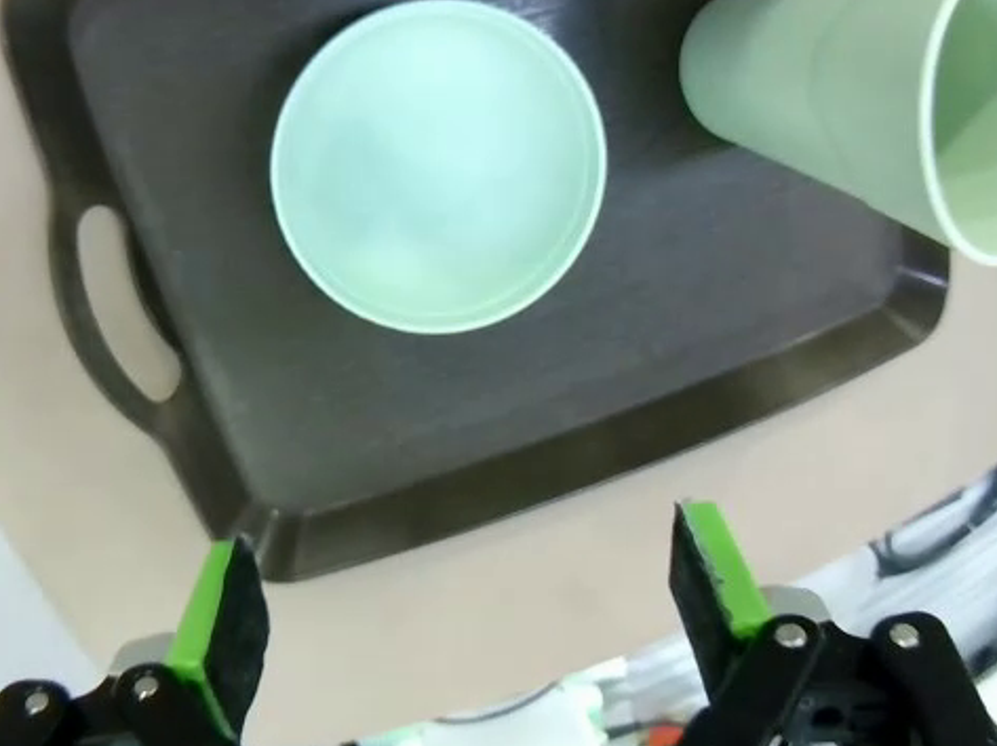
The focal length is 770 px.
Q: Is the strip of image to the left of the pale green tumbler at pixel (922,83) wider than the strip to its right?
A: Yes
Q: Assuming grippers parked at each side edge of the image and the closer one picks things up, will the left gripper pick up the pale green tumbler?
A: No
